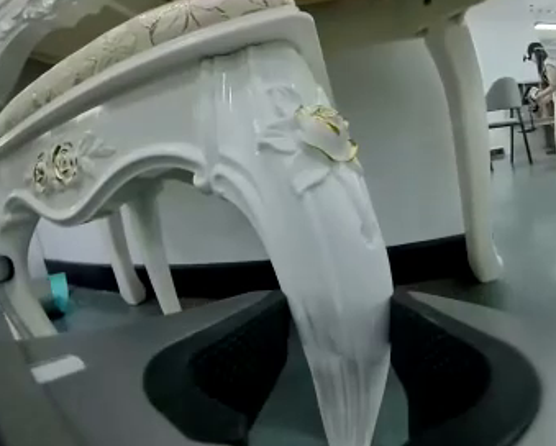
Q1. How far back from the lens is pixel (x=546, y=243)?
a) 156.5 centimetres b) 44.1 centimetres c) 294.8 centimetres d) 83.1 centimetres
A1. b) 44.1 centimetres

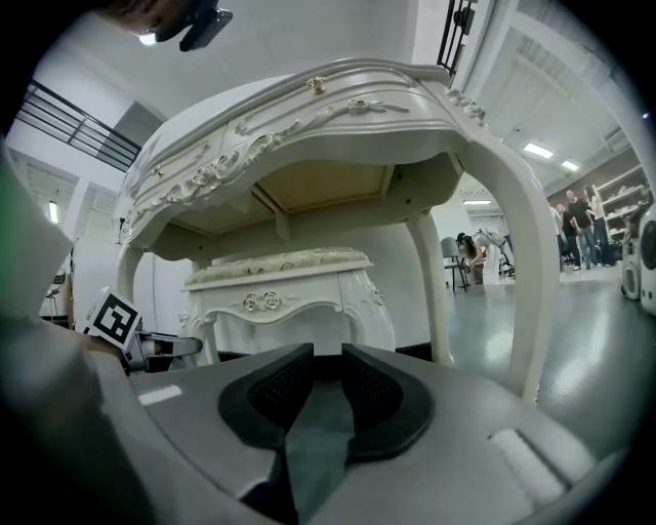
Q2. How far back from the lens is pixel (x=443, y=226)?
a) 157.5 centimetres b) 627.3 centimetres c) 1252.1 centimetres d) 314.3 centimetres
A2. d) 314.3 centimetres

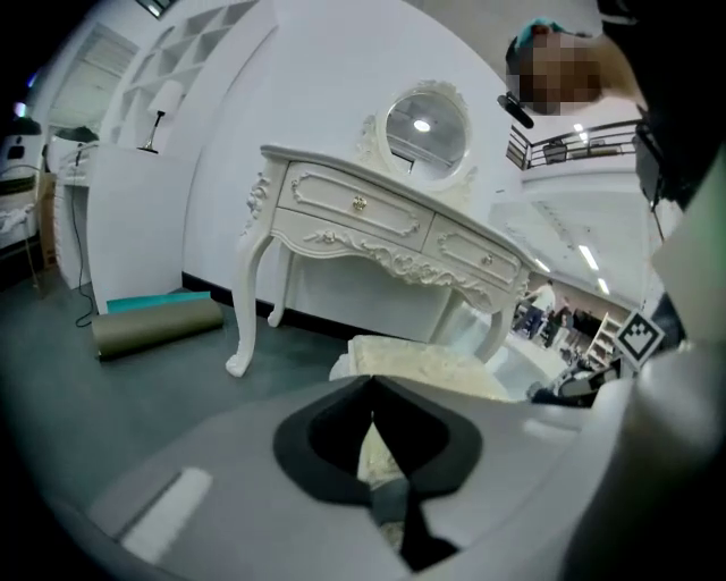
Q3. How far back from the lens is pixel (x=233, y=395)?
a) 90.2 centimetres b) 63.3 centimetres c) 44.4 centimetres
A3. c) 44.4 centimetres

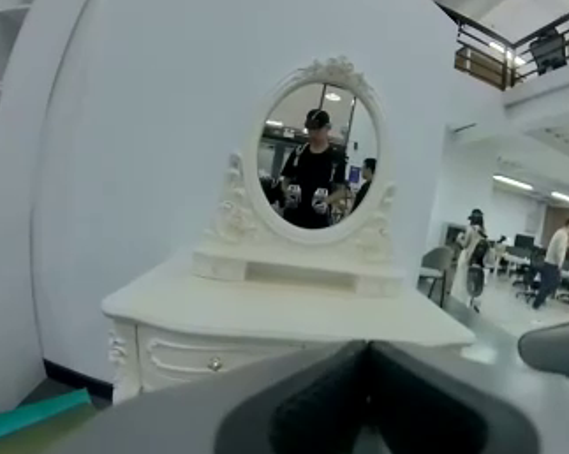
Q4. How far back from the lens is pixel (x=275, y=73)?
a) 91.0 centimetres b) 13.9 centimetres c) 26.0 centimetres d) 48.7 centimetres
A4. a) 91.0 centimetres

